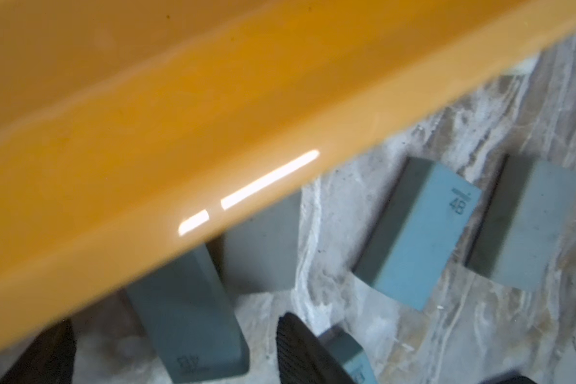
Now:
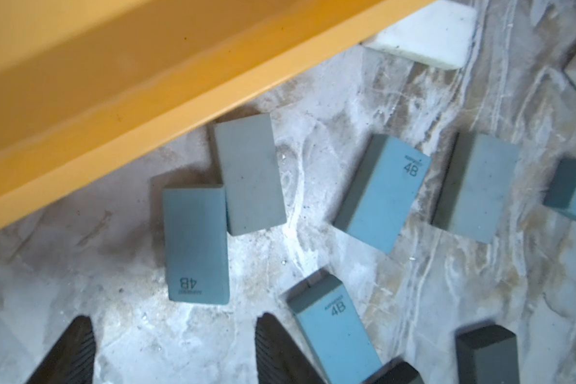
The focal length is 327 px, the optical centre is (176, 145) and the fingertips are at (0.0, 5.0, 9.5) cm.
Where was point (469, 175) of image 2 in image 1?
[522, 212]
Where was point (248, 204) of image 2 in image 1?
[254, 254]
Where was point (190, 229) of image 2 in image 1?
[180, 295]
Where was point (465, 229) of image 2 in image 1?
[510, 277]
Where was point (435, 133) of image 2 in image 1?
[481, 155]
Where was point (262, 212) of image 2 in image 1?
[272, 266]
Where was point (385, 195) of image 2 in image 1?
[423, 239]
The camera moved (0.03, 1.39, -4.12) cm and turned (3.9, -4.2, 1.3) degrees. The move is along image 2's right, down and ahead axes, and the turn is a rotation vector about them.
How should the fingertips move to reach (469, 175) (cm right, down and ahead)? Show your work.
Match in image 1: (522, 212)
Lens distortion: small
With the camera's turn undone = (522, 212) rotated by (-3.9, 4.2, -1.3) degrees = (586, 234)
Parallax in x = 586 - 469 = 117 px
Pixels from centre = 586 - 176 = 410 px
Depth = (focal length * move right - pixels from centre * move ahead) / parallax = (327 * 0.03 - 410 * (-4.12)) / 117 = (9.81 - (-1689.2)) / 117 = 1699.01 / 117 = 14.5 cm
Right of the camera = (x - centre x) * depth / focal length = (469 - 176) * 14.5 / 327 = 13.0 cm
Down from the camera = (y - centre y) * depth / focal length = (175 - 145) * 14.5 / 327 = 1.3 cm
From the fingertips = (right, down, depth) - fingertips = (13.0, 1.3, 14.5) - (0.0, 5.0, 9.5) = (13.0, -3.7, 5.0) cm
Would the fingertips close on that exact spot? no
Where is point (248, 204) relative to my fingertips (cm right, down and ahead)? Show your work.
Match in image 1: (254, 254)
Lens distortion: small
With the camera's turn undone = (254, 254) rotated by (-3.9, 4.2, -1.3) degrees = (285, 280)
Parallax in y = 280 - 204 = 76 px
Pixels from centre = 280 - 145 = 135 px
Depth = (focal length * move down - pixels from centre * move ahead) / parallax = (327 * 1.39 - 135 * (-4.12)) / 76 = (454.53 - (-556.2)) / 76 = 1010.73 / 76 = 13.3 cm
Right of the camera ≈ 2.9 cm
Down from the camera ≈ 2.2 cm
From the fingertips = (right, down, depth) - fingertips = (2.9, 2.2, 13.3) - (0.0, 5.0, 9.5) = (2.9, -2.8, 3.8) cm
Would the fingertips close on that exact spot? no
